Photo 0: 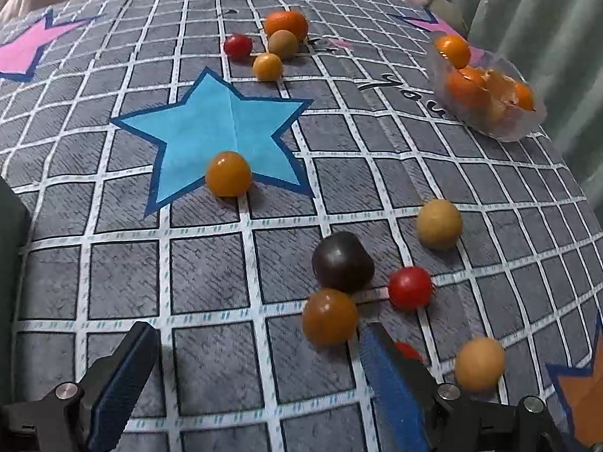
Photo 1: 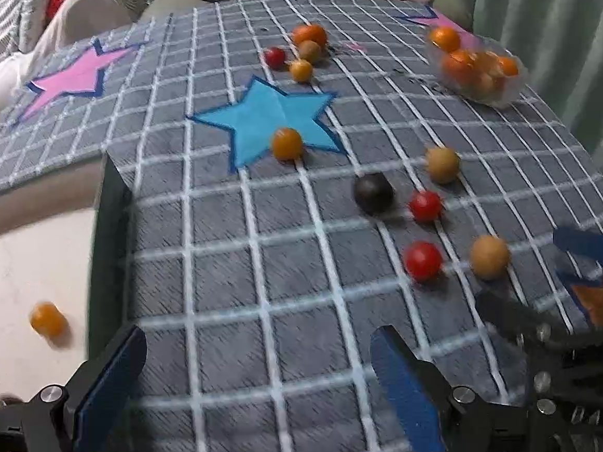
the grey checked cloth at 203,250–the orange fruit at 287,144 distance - 0.092 meters.
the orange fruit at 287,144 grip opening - 0.023 meters.
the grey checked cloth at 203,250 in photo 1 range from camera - 0.186 meters.
